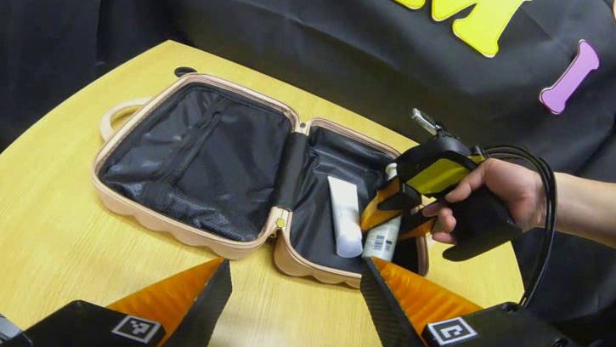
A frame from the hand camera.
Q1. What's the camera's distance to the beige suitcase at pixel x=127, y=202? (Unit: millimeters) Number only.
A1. 211

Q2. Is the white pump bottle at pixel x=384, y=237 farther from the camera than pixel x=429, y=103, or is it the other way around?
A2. pixel x=429, y=103

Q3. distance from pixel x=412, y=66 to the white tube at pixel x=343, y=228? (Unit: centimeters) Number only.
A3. 44.7

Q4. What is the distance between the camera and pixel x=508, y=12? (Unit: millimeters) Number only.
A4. 378

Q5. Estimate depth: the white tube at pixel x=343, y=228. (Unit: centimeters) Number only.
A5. 34.9

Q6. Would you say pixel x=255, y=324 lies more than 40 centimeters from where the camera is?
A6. no

